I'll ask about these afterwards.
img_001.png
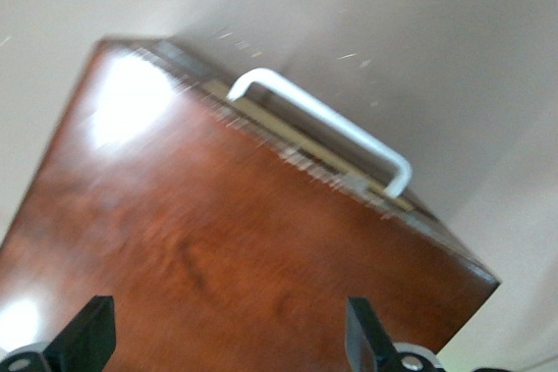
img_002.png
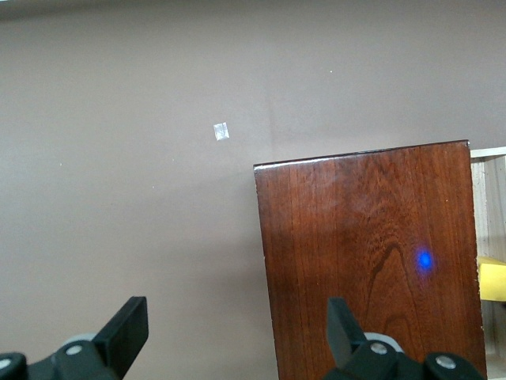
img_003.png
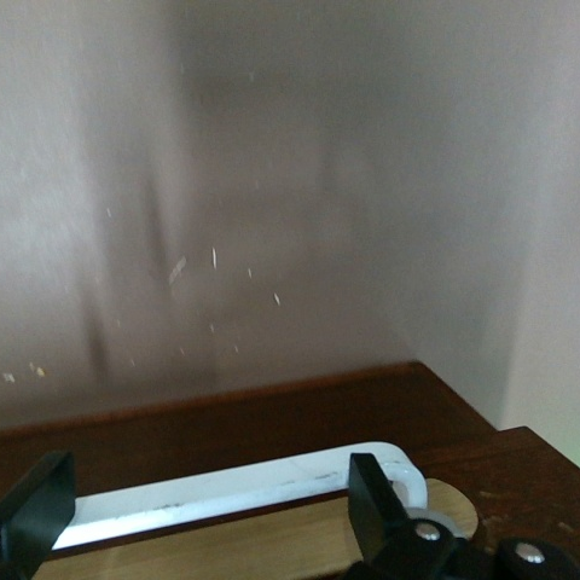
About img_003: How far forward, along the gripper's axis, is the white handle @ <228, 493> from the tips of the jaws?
About 7 millimetres.
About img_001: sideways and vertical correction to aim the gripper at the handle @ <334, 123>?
73 millimetres to the right, then 80 millimetres up.
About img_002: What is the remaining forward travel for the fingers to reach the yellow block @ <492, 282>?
About 242 millimetres.
